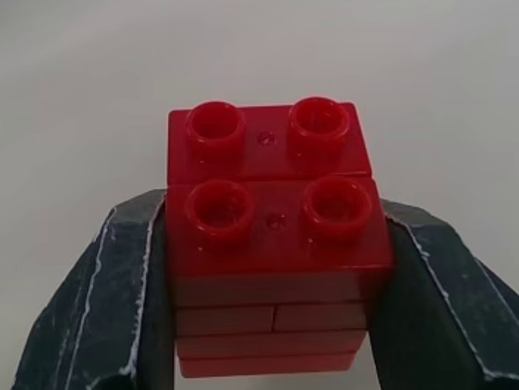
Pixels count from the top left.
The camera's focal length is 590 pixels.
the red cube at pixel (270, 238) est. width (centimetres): 3
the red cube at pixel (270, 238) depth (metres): 0.08
